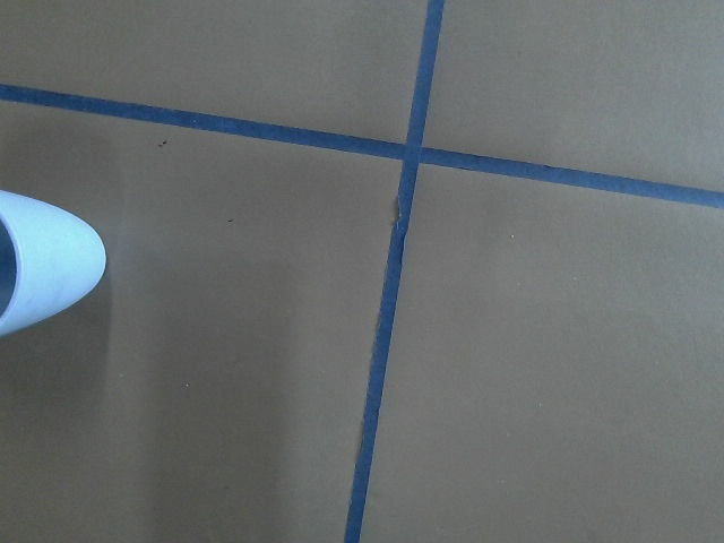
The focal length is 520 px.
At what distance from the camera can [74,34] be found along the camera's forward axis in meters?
0.331

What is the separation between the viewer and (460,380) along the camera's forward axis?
34.4 centimetres

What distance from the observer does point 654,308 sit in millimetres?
343

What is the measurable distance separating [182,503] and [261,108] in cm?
26.5

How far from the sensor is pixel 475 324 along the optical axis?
342mm

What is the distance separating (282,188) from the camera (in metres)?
0.337

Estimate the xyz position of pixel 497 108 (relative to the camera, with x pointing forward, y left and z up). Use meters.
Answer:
(0.335, -0.086, 0.104)

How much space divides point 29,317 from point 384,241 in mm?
199

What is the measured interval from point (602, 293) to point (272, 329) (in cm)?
21.7

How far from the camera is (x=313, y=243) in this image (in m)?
0.339

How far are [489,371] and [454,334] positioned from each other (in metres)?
0.034

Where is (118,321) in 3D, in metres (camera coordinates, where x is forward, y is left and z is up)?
(0.341, 0.160, -0.034)

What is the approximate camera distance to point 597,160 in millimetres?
337

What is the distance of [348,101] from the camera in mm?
334

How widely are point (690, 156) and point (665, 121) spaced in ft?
0.092

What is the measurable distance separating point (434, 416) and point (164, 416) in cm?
17.8

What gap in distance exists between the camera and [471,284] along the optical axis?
1.118 ft

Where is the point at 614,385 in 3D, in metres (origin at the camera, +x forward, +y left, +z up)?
(0.345, -0.166, -0.076)
